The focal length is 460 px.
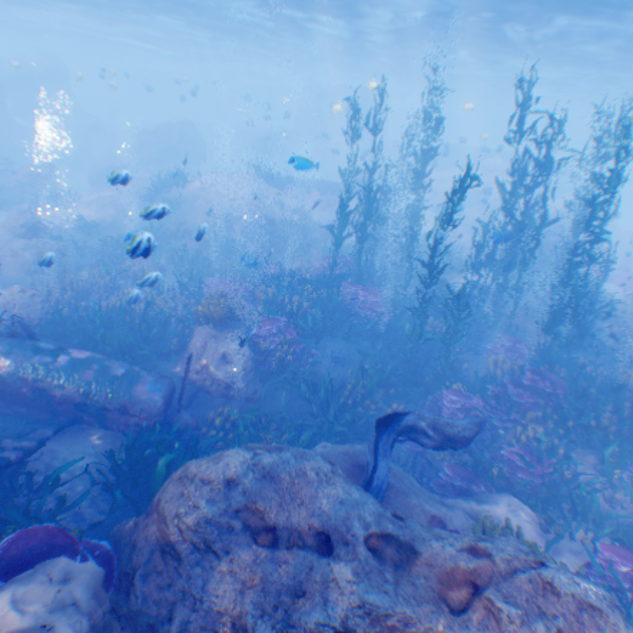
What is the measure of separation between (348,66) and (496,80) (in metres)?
14.2

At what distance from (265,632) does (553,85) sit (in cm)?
4999

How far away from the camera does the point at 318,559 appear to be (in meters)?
5.57

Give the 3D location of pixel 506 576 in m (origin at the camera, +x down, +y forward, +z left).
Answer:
(2.79, 5.24, -2.02)

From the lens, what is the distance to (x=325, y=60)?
43.4 m

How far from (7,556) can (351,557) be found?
4.20m

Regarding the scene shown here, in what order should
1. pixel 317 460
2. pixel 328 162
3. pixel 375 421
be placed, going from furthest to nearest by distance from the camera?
1. pixel 328 162
2. pixel 375 421
3. pixel 317 460

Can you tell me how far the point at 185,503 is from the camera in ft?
19.7

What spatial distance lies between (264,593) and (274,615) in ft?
0.86

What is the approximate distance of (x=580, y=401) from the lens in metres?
11.5

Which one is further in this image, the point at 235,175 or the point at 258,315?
the point at 235,175

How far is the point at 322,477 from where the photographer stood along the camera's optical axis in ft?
21.1

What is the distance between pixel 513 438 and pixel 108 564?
829cm

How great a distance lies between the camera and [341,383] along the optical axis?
39.1 ft

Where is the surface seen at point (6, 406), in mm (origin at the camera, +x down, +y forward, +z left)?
(1789, 8897, 6262)

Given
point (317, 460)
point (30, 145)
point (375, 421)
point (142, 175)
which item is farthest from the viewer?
point (30, 145)

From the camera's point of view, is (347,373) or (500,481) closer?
(500,481)

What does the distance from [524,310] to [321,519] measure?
51.1ft

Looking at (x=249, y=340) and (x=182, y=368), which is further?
(x=249, y=340)

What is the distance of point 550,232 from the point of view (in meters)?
28.9

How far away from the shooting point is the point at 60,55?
67.2 meters

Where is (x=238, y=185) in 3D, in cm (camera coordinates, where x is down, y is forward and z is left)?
(-707, 2406, 427)

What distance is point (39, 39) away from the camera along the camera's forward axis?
5169 centimetres
